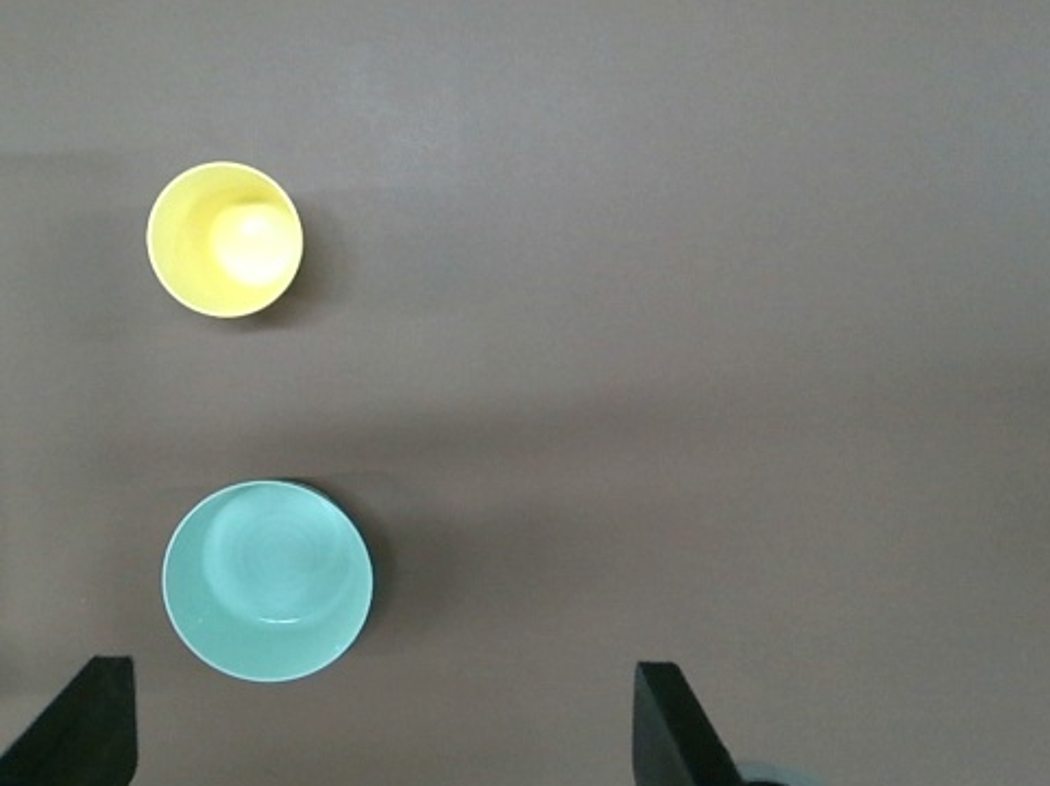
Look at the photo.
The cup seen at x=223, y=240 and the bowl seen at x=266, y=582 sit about 20.9cm from each other.
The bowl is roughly 11.9cm across.
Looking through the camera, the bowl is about 51.8cm away.
